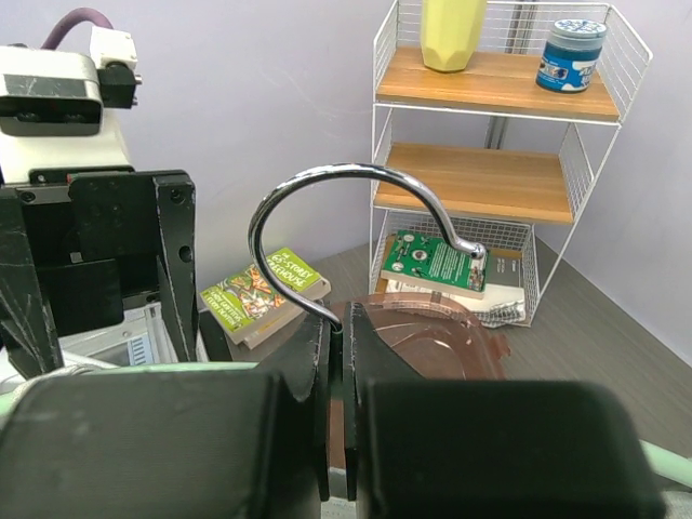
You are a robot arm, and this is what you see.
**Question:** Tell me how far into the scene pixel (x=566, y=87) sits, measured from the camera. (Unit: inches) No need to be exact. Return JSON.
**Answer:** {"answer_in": 21}

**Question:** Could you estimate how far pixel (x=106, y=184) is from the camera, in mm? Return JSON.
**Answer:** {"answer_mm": 215}

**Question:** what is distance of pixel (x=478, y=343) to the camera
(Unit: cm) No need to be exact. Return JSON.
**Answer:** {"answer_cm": 66}

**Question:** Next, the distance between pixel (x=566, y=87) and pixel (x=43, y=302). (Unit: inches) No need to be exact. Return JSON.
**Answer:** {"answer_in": 23}

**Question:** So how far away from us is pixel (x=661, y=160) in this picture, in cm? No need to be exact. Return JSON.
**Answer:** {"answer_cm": 66}

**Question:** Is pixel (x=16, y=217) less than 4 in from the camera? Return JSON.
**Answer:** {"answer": false}

